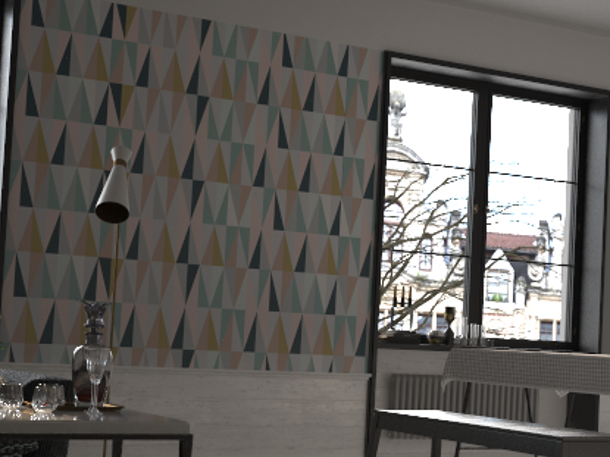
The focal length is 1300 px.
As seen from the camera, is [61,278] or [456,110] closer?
[61,278]

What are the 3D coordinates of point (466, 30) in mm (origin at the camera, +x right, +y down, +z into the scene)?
(1060, -1298, 8500)

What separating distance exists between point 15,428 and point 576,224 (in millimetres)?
5748

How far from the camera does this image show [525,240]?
4648 cm

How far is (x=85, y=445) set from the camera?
723 cm

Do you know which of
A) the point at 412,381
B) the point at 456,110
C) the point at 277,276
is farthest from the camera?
the point at 456,110

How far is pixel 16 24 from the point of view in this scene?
7153mm

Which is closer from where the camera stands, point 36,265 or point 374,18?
point 36,265

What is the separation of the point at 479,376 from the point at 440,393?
5.94ft

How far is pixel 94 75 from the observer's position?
24.2 ft

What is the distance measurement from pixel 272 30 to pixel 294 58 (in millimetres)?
213

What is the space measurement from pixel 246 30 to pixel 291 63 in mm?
345

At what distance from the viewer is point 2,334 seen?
707 cm

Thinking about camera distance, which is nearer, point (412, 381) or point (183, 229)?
point (183, 229)

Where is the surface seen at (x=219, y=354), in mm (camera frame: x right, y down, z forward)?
(-493, 737, 7613)

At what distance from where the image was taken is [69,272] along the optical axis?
23.8ft

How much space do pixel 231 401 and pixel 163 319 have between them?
64 cm

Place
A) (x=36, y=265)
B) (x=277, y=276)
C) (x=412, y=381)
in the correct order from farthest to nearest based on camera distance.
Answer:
(x=412, y=381) → (x=277, y=276) → (x=36, y=265)

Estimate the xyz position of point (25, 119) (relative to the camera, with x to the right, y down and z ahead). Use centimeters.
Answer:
(-150, -58, 718)

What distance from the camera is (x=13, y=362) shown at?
279 inches

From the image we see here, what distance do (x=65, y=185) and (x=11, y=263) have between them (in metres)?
0.52

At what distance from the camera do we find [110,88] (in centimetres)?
740

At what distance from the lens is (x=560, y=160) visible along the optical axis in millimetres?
47355
